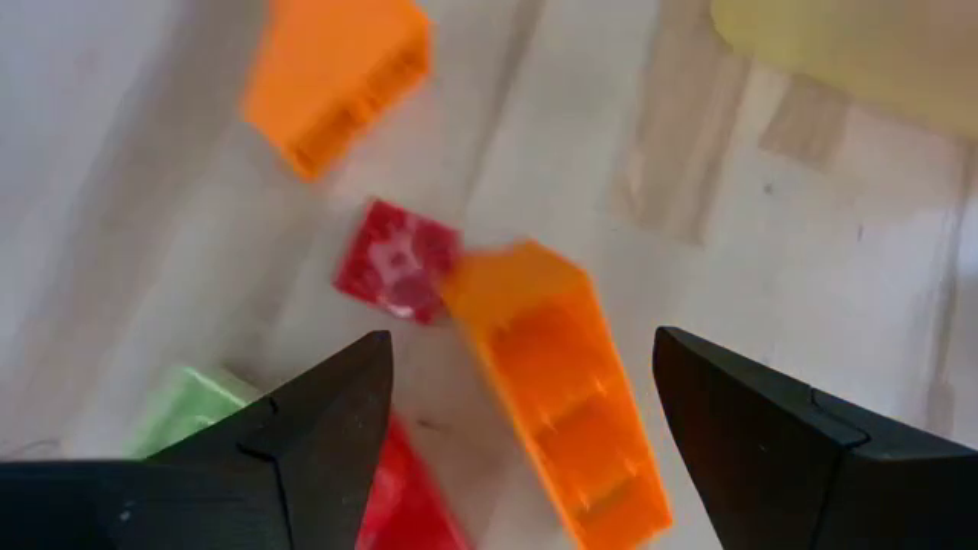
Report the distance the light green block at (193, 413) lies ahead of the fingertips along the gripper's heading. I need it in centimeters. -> It's 2.0 centimeters.
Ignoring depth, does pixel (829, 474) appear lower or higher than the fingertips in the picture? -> Pixel (829, 474) is lower in the picture.
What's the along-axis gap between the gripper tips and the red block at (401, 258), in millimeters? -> 50 millimeters.
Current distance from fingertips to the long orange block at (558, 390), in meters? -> Close to 0.022 meters.
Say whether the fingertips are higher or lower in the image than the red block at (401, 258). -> In the image, the fingertips appear lower than the red block at (401, 258).
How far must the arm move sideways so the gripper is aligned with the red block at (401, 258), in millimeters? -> 37 millimeters to the left, approximately.
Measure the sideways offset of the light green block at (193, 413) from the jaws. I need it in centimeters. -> I'd say 9.3 centimeters to the left.
